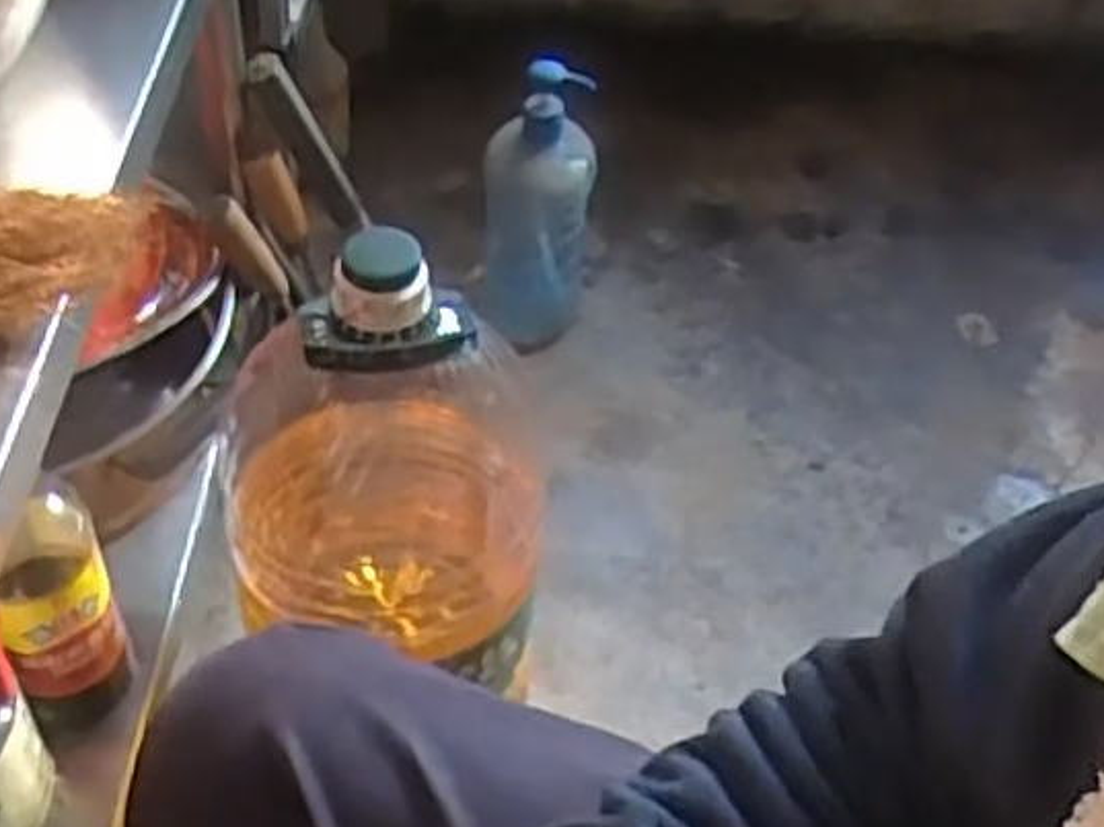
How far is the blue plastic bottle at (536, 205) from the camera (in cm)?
122.6
